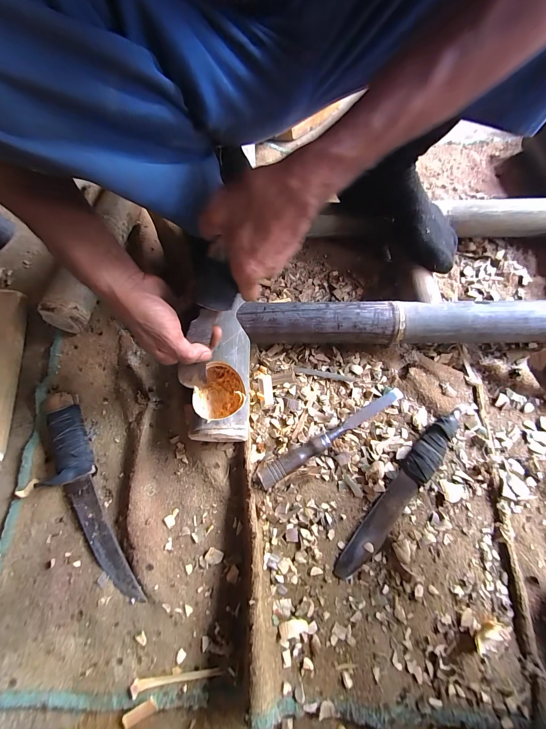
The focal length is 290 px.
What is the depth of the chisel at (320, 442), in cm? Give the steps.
Opposite edges: (258, 482), (395, 388)
True size parallel to the image plane ≈ 23.8 cm
Apparent size = √((395 - 258)² + (482 - 388)²) = 166 px
Distance = focal length · true size / apparent size = 290 · 23.8 / 166 = 41.6 cm
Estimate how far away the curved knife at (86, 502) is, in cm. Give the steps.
Opposite edges: (58, 394), (129, 599)
True size parallel to the image plane ≈ 28.9 cm
Apparent size = √((129 - 58)² + (599 - 394)²) = 217 px
Distance = focal length · true size / apparent size = 290 · 28.9 / 217 = 38.6 cm
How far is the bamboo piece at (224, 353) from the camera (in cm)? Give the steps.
Opposite edges: (237, 296), (233, 442)
True size parallel to the image plane ≈ 21.0 cm
Apparent size = √((237 - 233)² + (442 - 296)²) = 146 px
Distance = focal length · true size / apparent size = 290 · 21.0 / 146 = 41.7 cm
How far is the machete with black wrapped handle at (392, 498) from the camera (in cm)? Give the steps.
Opposite edges: (457, 411), (339, 578)
True size parallel to the image plane ≈ 27.3 cm
Apparent size = √((457 - 339)² + (578 - 411)²) = 204 px
Distance = focal length · true size / apparent size = 290 · 27.3 / 204 = 38.8 cm
